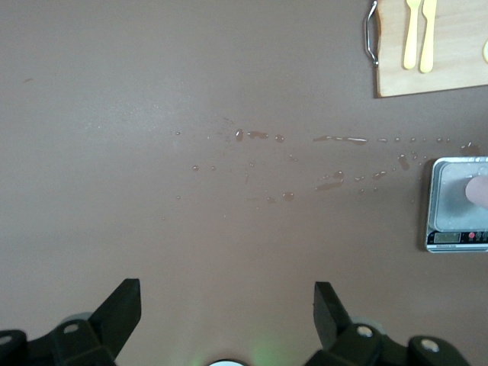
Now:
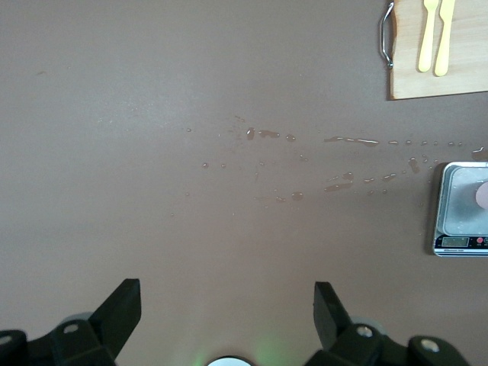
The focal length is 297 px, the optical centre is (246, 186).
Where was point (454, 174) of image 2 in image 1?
[443, 170]
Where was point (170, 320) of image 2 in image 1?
[165, 325]
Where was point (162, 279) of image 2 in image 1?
[156, 283]
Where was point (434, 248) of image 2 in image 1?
[426, 244]
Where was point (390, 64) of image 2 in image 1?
[376, 62]
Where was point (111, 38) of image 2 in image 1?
[98, 44]
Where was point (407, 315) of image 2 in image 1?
[402, 312]
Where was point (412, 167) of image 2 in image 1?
[401, 164]
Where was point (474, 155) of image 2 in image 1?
[463, 151]
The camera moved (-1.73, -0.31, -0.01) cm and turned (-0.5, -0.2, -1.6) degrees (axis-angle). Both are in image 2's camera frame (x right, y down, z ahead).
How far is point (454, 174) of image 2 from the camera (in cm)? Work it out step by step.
In image 1: (443, 170)
Lens distortion: small
With the camera's turn undone = (443, 170) rotated by (0.5, 0.2, 1.6) degrees = (445, 173)
Shift in x = 445 - 454 = -9 px, too small to triangulate
Depth by eye ≈ 57.3 cm
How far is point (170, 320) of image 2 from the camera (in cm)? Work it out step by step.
In image 1: (165, 325)
Lens distortion: small
With the camera's turn undone = (165, 325) rotated by (0.5, 0.2, 1.6) degrees = (163, 319)
Shift in x = 163 - 170 = -7 px, too small to triangulate
Depth by eye ≈ 70.1 cm
